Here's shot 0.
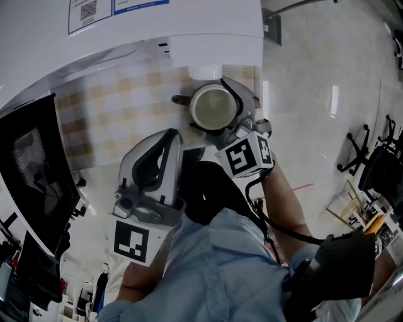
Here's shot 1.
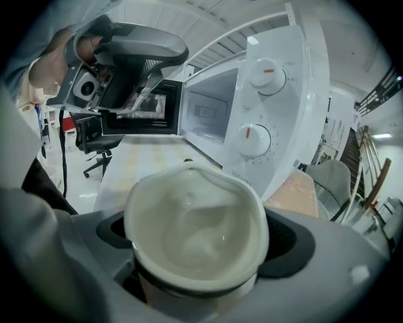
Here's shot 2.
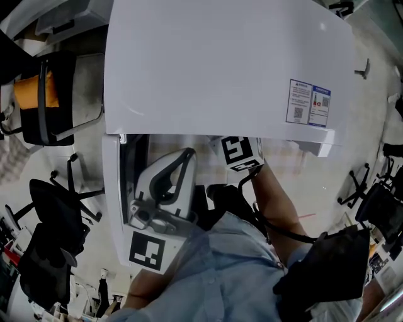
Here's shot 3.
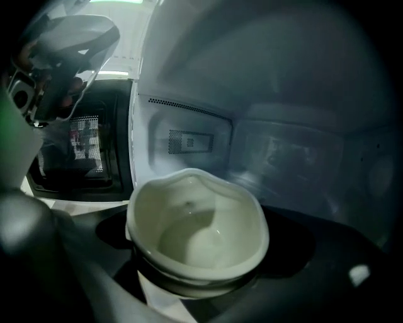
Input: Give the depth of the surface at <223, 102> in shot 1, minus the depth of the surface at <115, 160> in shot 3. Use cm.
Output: 31.9 centimeters
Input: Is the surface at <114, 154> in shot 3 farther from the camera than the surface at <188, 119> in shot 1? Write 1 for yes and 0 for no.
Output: 0
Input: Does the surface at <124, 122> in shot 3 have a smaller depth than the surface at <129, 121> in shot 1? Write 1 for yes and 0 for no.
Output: 1
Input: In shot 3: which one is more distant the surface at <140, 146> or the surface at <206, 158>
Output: The surface at <206, 158>
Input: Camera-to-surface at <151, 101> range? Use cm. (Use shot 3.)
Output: About 13.1 centimeters
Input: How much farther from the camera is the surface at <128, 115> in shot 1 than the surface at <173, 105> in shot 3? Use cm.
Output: 16.4 centimeters
